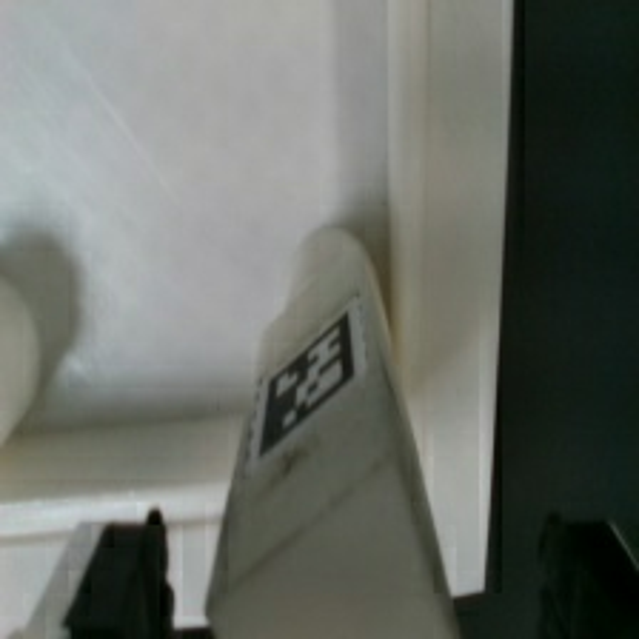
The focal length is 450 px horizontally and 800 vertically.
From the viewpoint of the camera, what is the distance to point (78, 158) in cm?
14.6

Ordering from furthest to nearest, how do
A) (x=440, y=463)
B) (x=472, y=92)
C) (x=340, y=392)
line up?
1. (x=440, y=463)
2. (x=472, y=92)
3. (x=340, y=392)

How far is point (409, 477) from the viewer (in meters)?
0.064

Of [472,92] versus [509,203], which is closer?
[472,92]

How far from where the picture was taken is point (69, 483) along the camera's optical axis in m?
0.139

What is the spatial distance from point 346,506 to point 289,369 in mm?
42

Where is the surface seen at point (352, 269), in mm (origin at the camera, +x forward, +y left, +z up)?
(123, -8, 7)

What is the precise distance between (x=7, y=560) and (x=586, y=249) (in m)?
0.196

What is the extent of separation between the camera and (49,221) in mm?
149

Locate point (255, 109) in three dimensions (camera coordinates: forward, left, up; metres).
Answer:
(0.143, 0.022, 0.037)

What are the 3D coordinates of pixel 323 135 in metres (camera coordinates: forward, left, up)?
(0.145, 0.000, 0.033)

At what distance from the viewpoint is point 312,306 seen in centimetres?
11.9

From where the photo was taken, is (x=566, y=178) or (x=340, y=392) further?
(x=566, y=178)

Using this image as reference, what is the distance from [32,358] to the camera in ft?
0.507

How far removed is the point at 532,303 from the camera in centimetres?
15.7

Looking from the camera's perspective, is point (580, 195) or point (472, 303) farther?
point (580, 195)

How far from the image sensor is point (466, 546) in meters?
0.142

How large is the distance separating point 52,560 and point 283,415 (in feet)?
0.314

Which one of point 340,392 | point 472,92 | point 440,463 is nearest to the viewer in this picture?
point 340,392

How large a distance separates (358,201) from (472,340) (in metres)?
0.045

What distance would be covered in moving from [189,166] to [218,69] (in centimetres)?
2.0

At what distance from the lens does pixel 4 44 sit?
139 mm

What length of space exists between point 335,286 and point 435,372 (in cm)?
3.5
